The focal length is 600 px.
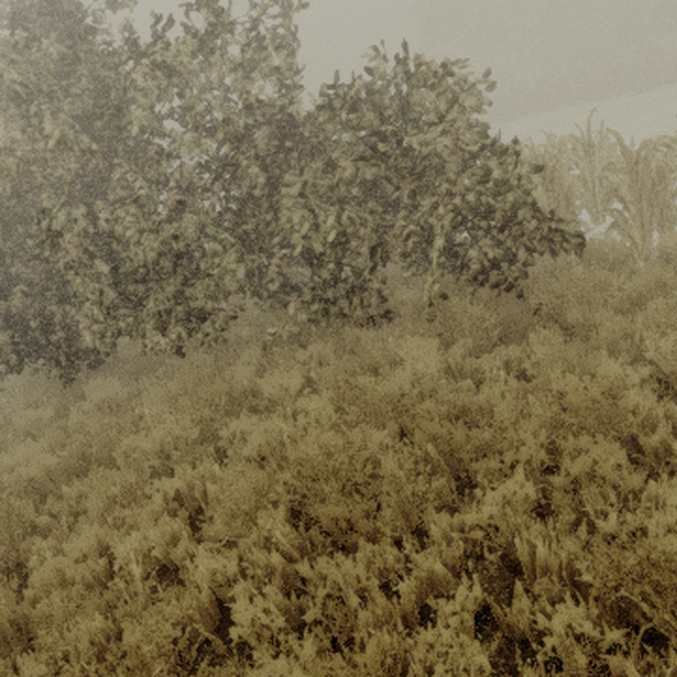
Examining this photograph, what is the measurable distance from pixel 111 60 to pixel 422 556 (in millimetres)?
8432

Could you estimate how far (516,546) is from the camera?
12.2 feet

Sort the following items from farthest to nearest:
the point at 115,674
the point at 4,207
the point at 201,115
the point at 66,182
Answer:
the point at 4,207, the point at 66,182, the point at 201,115, the point at 115,674

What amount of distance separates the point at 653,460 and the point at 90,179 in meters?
9.19

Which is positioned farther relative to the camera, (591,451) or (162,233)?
(162,233)

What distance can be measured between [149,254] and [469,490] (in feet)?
16.1

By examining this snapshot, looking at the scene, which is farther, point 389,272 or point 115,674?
point 389,272

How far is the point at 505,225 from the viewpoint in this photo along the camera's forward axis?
7.13m

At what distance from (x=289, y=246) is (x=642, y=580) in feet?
26.0

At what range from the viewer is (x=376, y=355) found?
6.74 meters

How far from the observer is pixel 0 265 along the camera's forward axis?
1012 cm

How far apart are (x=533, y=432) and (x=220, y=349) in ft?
20.1

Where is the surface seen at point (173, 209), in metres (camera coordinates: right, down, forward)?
(-1.93, -1.50, 6.80)

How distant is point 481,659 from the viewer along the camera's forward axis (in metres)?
2.99

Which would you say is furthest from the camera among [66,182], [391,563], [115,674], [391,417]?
[66,182]

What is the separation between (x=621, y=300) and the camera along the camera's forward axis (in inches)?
269

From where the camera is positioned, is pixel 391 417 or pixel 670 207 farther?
pixel 670 207

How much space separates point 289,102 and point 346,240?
1952 millimetres

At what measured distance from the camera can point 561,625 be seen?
2.99 meters

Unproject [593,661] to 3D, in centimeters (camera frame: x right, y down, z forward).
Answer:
(126, 161, 312)

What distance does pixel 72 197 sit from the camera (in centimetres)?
923
